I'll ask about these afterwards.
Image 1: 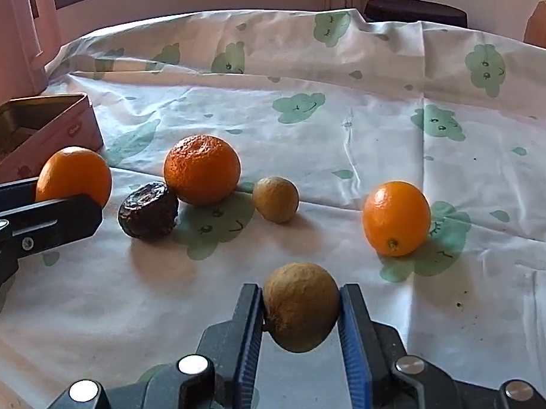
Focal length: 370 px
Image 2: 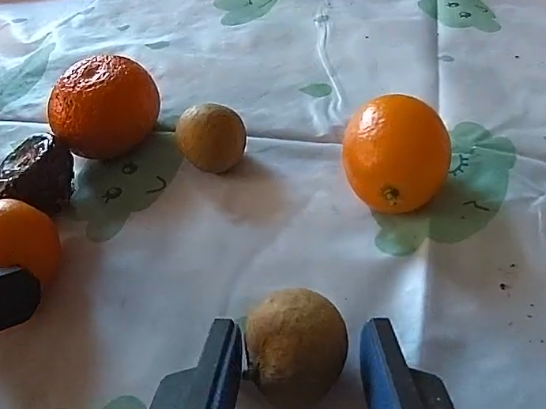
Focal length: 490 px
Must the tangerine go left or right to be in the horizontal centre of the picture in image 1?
right
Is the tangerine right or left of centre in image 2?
right
